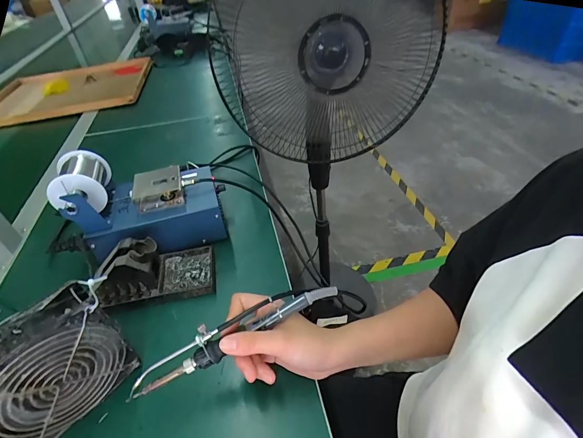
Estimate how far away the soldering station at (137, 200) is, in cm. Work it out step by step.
Edge pixels: (48, 201), (224, 188)
Physical size across the line of sight ≈ 25.4 cm
Apparent size = sqrt((224 - 48)^2 + (201 - 188)^2) = 176 px
Focal length ≈ 330 px
Distance = focal length * physical size / apparent size = 330 * 25.4 / 176 = 47.6 cm
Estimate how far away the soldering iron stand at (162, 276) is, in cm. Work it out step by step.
Edge pixels: (95, 274), (214, 260)
Physical size across the line of sight ≈ 15.6 cm
Apparent size = sqrt((214 - 95)^2 + (274 - 260)^2) = 120 px
Distance = focal length * physical size / apparent size = 330 * 15.6 / 120 = 42.9 cm
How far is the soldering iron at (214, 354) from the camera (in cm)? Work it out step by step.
Edge pixels: (131, 390), (336, 286)
Physical size across the line of sight ≈ 21.5 cm
Apparent size = sqrt((336 - 131)^2 + (390 - 286)^2) = 230 px
Distance = focal length * physical size / apparent size = 330 * 21.5 / 230 = 30.8 cm
